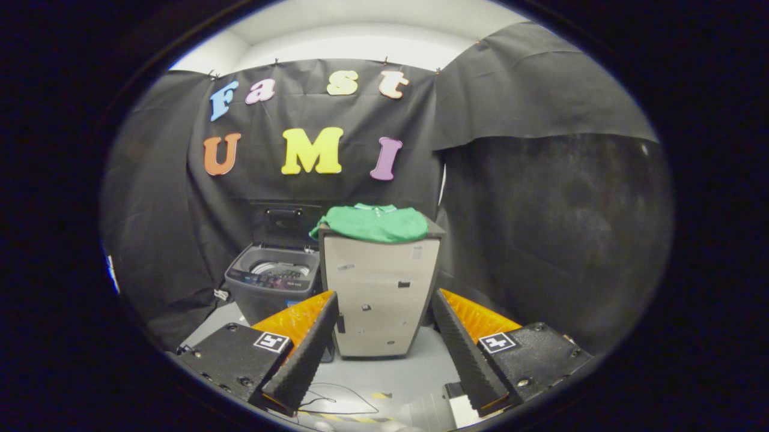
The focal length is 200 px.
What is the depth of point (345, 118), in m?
0.974
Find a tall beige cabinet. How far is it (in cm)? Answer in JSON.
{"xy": [378, 294], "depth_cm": 63.9}
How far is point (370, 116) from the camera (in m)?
1.005
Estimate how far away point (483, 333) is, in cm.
8.6
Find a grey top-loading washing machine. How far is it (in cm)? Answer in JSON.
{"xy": [271, 287], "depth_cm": 57.5}
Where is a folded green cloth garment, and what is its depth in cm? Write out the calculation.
Position in the image: (372, 222)
Opposite edges: (319, 220), (427, 226)
Size in pixels = √((427 - 319)² + (226 - 220)²) = 108 px
Physical size ≈ 34.5 cm
Distance = focal length · physical size / size in pixels = 200 · 34.5 / 108 = 63.9 cm
